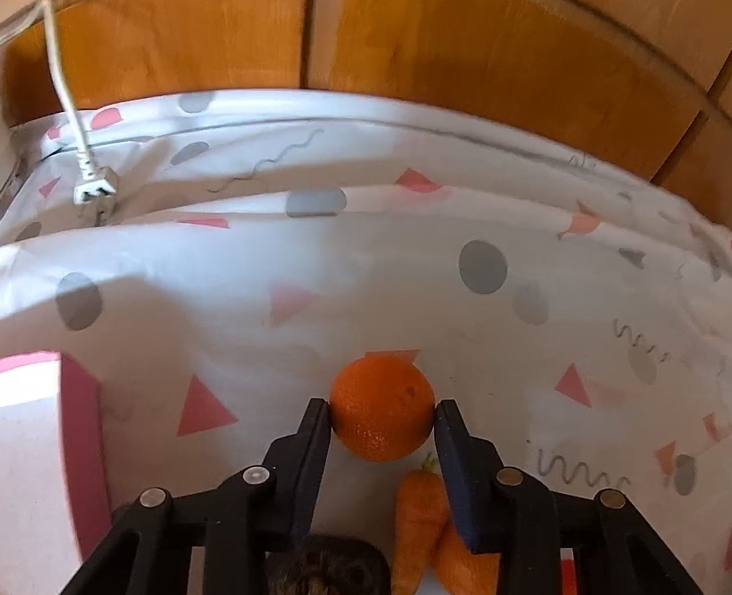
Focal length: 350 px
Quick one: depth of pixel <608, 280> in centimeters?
The scene depth at pixel <608, 280> is 20.4 cm.
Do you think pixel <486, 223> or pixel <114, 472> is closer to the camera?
Pixel <486, 223> and pixel <114, 472> differ in depth, and the closer of them is pixel <114, 472>.
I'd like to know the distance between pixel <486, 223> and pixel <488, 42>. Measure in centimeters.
In the real scene, pixel <486, 223> and pixel <488, 42> are separated by 15.9 cm, point to point.
